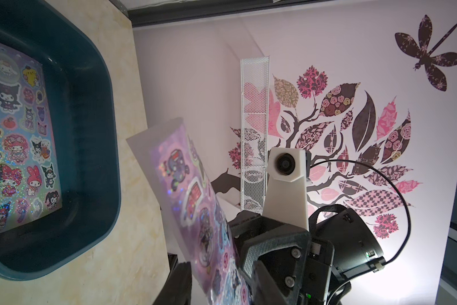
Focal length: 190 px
depth at the purple sticker sheet seen at (19, 173) = 8 inches.
the purple sticker sheet seen at (19, 173) lateral displacement from the gripper axis = Left 8 inches.
forward reach from the fingertips to the dark teal storage box seen at (25, 252) = 3 inches.
